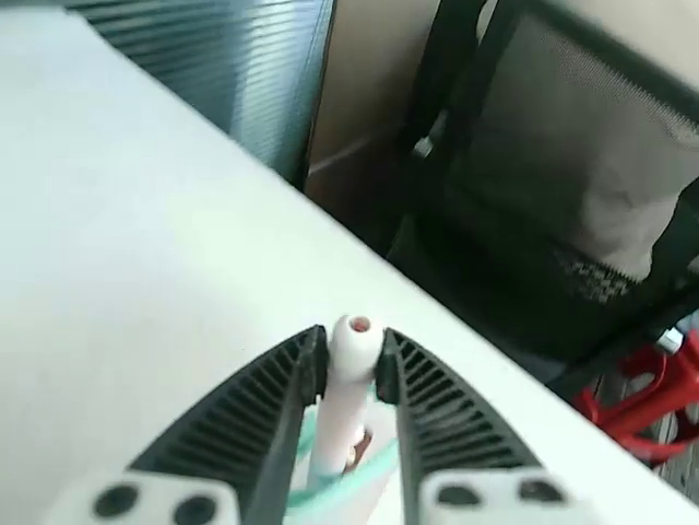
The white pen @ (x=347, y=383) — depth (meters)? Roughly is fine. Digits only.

0.13

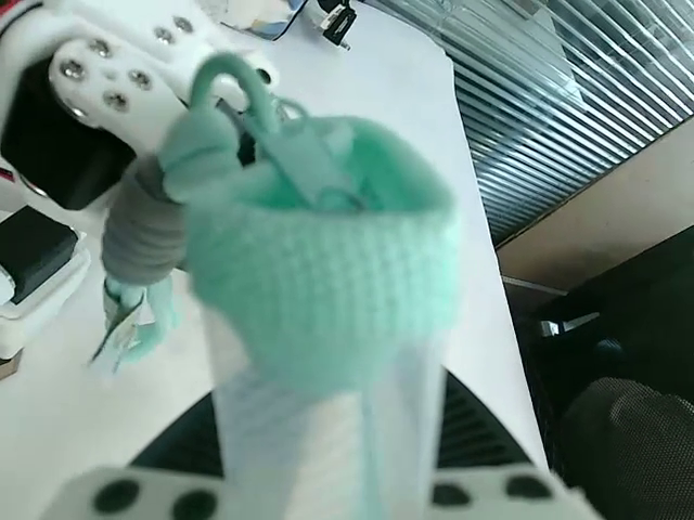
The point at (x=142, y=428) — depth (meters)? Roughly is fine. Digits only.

0.30

